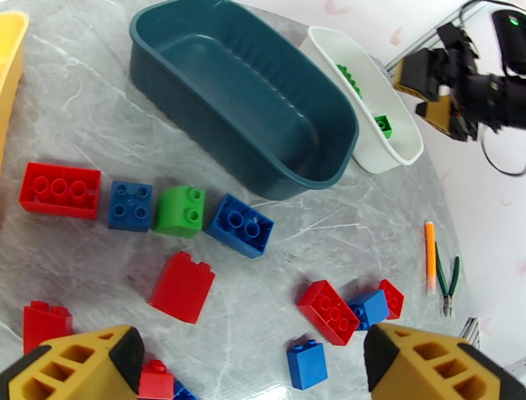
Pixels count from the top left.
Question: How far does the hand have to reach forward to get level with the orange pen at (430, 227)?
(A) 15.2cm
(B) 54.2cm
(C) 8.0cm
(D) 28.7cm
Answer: (D)

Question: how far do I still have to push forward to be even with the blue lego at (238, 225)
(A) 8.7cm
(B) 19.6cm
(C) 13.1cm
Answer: (C)

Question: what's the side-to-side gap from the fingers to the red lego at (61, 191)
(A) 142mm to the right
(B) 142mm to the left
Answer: (B)

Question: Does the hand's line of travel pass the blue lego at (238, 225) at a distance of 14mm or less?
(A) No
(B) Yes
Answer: (A)

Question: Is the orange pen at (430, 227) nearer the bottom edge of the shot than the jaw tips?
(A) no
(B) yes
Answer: (A)

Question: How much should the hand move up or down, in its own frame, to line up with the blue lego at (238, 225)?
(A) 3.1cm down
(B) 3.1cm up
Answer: (A)

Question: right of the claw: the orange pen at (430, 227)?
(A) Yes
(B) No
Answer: (A)

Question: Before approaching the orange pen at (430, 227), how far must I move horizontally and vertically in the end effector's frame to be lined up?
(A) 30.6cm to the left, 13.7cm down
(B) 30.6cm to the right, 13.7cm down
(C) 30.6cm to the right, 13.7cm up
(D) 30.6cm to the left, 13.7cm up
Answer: (B)

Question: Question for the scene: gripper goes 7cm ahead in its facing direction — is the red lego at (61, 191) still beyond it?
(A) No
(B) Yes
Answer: (B)

